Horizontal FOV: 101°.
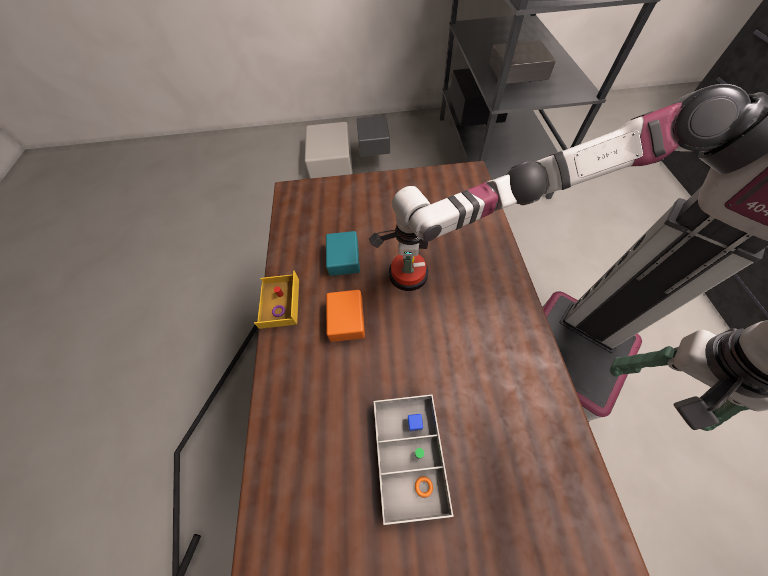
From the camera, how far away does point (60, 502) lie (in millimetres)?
1322

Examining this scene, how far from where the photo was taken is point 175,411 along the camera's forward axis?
4.884ft

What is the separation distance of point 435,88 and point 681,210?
7.224 feet

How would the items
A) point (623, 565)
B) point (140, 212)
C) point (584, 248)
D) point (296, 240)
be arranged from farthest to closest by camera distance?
point (140, 212) > point (584, 248) > point (296, 240) > point (623, 565)

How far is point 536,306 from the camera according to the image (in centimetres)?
83.5

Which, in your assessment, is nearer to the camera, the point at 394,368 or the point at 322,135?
the point at 394,368

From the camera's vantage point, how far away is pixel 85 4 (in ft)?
6.237

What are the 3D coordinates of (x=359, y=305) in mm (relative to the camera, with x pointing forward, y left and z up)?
(803, 62, -44)

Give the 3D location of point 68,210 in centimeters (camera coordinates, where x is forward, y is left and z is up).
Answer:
(221.5, 218.8, 53.7)

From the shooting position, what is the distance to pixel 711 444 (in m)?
1.325

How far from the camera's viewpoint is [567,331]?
135.0 centimetres

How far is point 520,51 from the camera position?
1.603 meters

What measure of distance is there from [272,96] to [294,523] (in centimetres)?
273.8

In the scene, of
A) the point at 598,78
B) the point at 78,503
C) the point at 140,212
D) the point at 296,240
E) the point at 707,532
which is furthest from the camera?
the point at 598,78

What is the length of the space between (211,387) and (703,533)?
208.8 cm

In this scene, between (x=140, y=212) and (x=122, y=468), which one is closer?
(x=122, y=468)

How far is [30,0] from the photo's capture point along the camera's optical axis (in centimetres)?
186.3

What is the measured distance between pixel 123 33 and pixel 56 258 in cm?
148.9

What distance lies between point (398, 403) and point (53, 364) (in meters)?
1.956

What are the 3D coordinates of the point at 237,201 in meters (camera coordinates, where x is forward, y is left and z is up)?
(2.186, 1.003, 0.592)

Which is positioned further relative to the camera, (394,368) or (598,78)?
(598,78)

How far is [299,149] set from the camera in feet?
8.029

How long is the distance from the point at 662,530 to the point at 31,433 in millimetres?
2681
